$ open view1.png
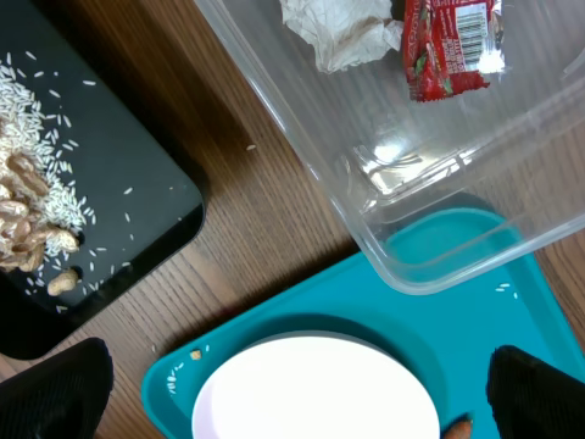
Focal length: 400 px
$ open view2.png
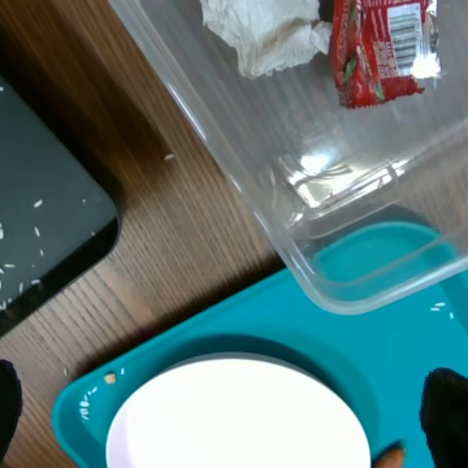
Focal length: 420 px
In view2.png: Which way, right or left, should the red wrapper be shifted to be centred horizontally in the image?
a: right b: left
b: left
